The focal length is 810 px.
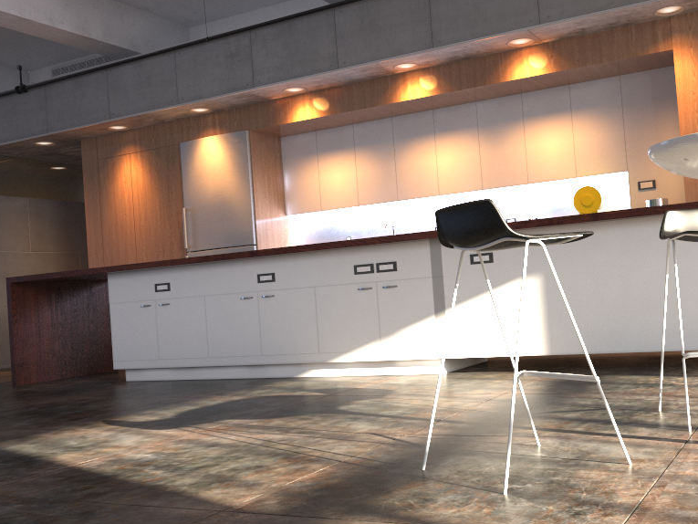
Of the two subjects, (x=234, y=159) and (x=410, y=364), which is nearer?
(x=410, y=364)

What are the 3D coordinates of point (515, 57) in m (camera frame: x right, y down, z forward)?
(1.52, -1.88, 7.30)

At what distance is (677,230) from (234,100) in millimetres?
6281

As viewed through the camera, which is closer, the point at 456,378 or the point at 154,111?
the point at 456,378

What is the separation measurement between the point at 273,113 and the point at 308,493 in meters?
6.76

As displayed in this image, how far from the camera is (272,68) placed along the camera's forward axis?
8134 millimetres

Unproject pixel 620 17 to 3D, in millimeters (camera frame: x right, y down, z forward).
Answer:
(2255, -2033, 6549)

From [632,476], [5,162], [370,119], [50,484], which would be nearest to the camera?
[632,476]

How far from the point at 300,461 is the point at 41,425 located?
2.20 meters

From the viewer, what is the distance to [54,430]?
14.1 ft

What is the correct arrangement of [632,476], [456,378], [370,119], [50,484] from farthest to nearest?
[370,119]
[456,378]
[50,484]
[632,476]

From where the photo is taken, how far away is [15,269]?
10651mm

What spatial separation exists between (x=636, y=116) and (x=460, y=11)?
189cm

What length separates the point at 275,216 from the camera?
9.16 metres

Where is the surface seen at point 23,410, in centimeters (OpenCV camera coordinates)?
(-207, 95, 539)

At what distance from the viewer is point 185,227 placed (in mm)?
9277

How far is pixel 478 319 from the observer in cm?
524

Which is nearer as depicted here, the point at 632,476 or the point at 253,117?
the point at 632,476

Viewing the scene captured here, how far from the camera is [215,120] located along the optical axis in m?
9.15

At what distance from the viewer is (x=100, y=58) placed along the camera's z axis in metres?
11.1

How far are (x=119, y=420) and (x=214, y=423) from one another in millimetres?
715

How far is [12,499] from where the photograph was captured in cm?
272

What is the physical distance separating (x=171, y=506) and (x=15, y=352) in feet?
18.3
